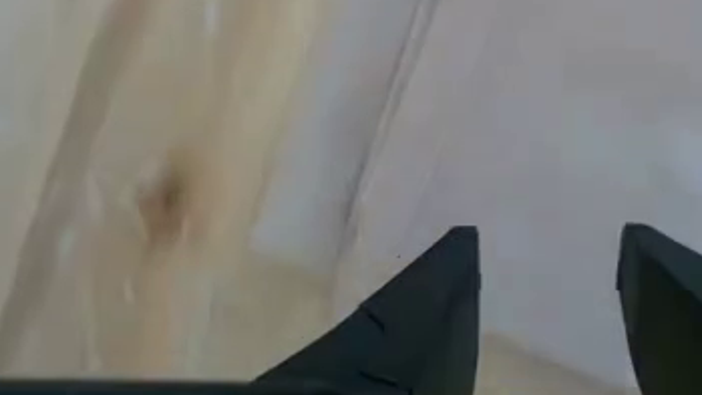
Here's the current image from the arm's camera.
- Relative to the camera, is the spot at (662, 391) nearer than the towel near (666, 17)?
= Yes
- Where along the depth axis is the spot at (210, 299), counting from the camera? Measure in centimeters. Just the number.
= 16.5
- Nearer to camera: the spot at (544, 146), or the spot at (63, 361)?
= spot at (544, 146)
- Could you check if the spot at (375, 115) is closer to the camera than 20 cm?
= Yes
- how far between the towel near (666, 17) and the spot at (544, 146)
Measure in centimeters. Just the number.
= 4.3
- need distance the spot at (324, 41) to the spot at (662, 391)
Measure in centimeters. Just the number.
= 11.0
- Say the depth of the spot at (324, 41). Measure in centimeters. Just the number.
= 15.8
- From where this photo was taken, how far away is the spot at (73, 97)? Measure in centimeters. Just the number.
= 17.1
